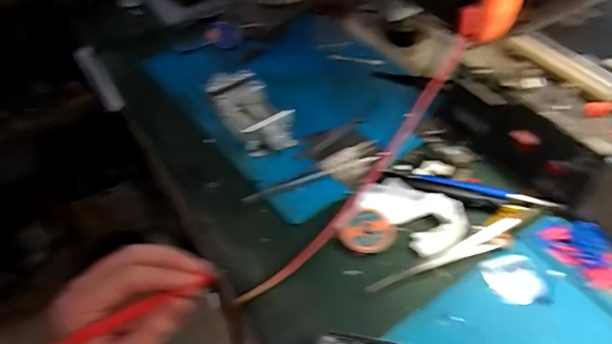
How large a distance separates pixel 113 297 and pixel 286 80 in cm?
34.5

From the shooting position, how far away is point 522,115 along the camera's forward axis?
1.377 ft

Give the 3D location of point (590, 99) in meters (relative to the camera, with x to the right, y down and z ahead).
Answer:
(0.242, -0.062, 0.394)

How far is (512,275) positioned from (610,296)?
7.3 cm

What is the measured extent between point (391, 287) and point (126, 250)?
0.214 meters

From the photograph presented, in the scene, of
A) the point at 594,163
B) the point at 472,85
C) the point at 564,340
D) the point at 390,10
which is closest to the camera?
the point at 564,340

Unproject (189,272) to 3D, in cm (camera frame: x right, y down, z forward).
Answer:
(-8.0, 7.0, 32.0)

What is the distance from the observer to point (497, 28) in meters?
0.382

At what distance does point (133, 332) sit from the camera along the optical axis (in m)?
0.315

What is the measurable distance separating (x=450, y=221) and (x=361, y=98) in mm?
202

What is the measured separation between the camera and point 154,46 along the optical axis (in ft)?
2.205

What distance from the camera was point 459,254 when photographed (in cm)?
40.3

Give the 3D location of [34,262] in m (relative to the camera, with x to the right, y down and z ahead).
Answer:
(-0.714, 0.239, 1.219)

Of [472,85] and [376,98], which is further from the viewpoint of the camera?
[376,98]

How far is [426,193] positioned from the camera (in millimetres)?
445

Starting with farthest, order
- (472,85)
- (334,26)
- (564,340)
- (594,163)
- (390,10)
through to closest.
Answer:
(334,26)
(390,10)
(472,85)
(594,163)
(564,340)

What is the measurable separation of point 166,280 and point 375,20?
0.455 metres

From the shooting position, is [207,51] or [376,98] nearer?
[376,98]

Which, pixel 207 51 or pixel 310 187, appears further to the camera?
pixel 207 51

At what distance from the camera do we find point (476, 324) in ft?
1.200

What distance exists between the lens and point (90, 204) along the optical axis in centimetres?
125.2

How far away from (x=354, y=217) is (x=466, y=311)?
0.406 feet

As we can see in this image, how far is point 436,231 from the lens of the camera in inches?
16.45
